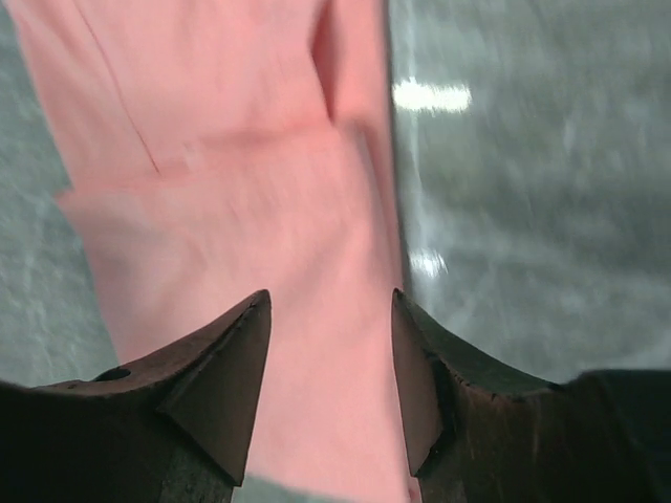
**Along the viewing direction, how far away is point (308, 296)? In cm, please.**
22.3 cm

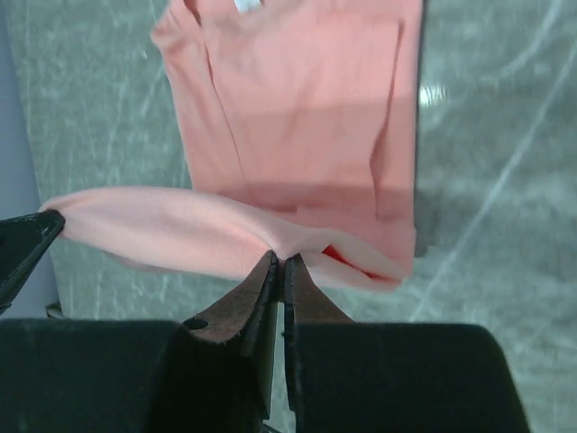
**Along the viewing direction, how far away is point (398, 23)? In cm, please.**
24.6 cm

